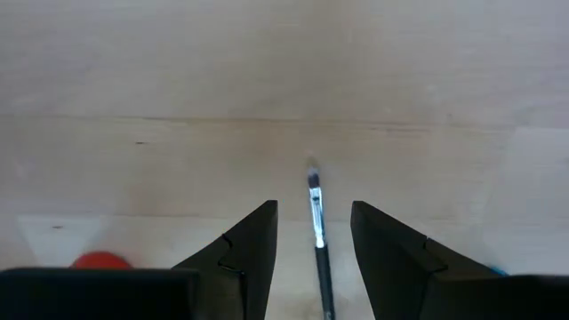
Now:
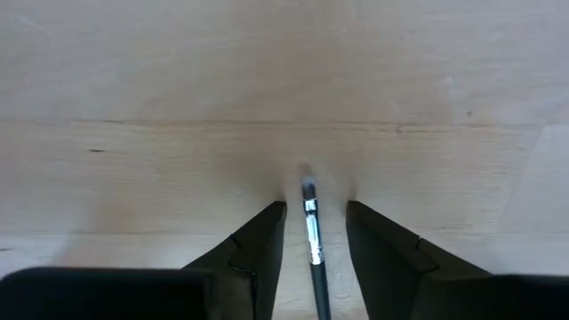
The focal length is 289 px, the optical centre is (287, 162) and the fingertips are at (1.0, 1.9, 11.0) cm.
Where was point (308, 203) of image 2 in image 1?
[312, 191]
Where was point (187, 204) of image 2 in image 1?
[207, 190]
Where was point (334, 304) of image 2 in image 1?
[338, 290]
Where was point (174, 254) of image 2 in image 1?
[195, 236]
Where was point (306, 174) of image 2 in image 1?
[311, 166]
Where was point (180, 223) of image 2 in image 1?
[202, 208]
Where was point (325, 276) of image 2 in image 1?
[329, 263]
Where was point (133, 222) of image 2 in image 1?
[162, 205]
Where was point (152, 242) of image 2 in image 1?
[178, 224]
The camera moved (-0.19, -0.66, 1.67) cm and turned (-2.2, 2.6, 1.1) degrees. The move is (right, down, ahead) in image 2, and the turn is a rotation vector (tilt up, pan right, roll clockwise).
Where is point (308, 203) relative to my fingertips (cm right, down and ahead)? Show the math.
In image 1: (312, 191)
Lens distortion: small
With the camera's turn undone = (312, 191) rotated by (2.2, -2.6, -1.1) degrees = (299, 179)
Shift in y = 179 - 203 = -24 px
Pixels from centre = 179 - 162 = 17 px
Depth = (focal length * move down - pixels from centre * move ahead) / shift = (289 * (-0.66) - 17 * 1.67) / (-24) = (-190.74 - 28.39) / (-24) = -219.13 / (-24) = 9.1 cm
Right of the camera = (x - centre x) * depth / focal length = (308 - 287) * 9.1 / 289 = 0.7 cm
Down from the camera = (y - centre y) * depth / focal length = (203 - 162) * 9.1 / 289 = 1.3 cm
From the fingertips = (right, down, depth) - fingertips = (0.7, 1.3, 9.1) - (1.0, 1.9, 11.0) = (-0.3, -0.6, -1.9) cm
Between the fingers? maybe
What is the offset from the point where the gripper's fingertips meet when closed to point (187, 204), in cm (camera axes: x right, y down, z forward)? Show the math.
In image 1: (207, 190)
Lens distortion: small
With the camera's turn undone = (207, 190) rotated by (2.2, -2.6, -1.1) degrees = (193, 181)
Shift in y = 181 - 204 = -23 px
Pixels from centre = 181 - 162 = 19 px
Depth = (focal length * move down - pixels from centre * move ahead) / shift = (289 * (-0.66) - 19 * 1.67) / (-23) = (-190.74 - 31.73) / (-23) = -222.47 / (-23) = 9.7 cm
Right of the camera = (x - centre x) * depth / focal length = (187 - 287) * 9.7 / 289 = -3.4 cm
Down from the camera = (y - centre y) * depth / focal length = (204 - 162) * 9.7 / 289 = 1.4 cm
From the fingertips = (right, down, depth) - fingertips = (-3.4, 1.4, 9.7) - (1.0, 1.9, 11.0) = (-4.4, -0.5, -1.3) cm
Between the fingers? maybe
